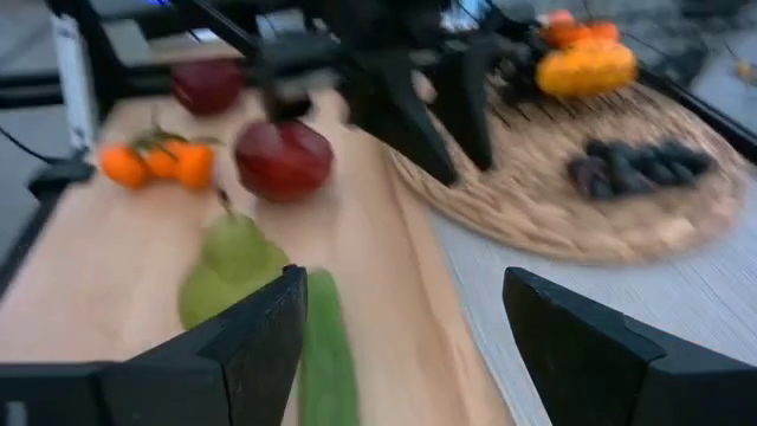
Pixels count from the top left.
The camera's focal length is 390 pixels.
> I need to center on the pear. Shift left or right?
Left
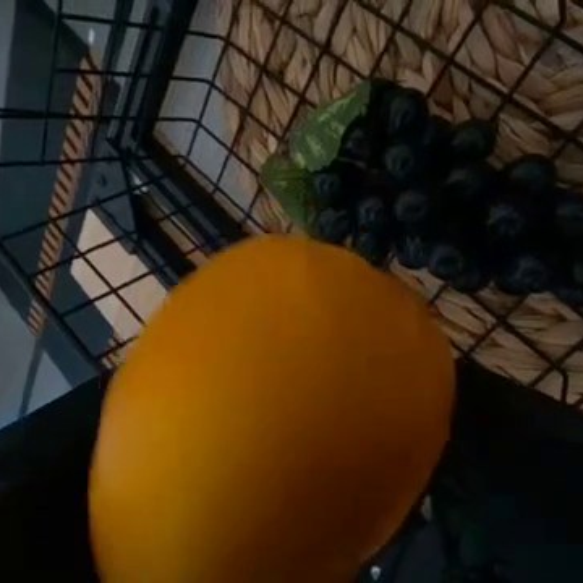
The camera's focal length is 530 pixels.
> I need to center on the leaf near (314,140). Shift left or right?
Right
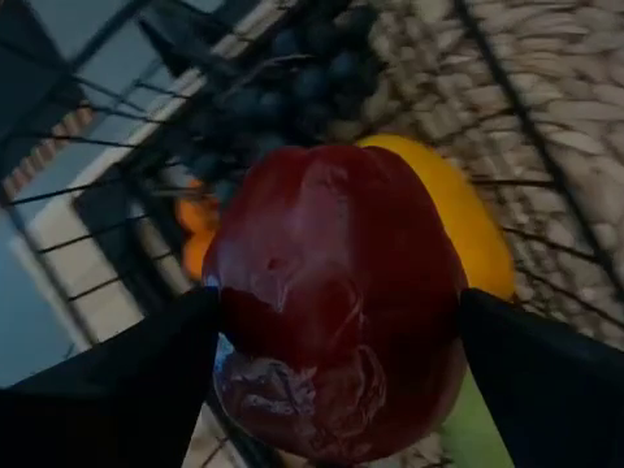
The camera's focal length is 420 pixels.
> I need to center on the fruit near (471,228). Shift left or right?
Right
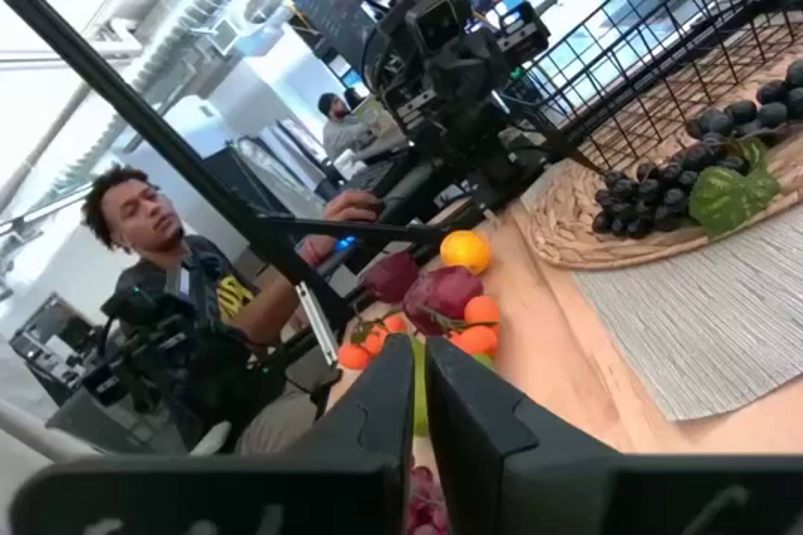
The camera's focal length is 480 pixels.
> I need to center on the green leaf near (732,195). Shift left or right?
Right
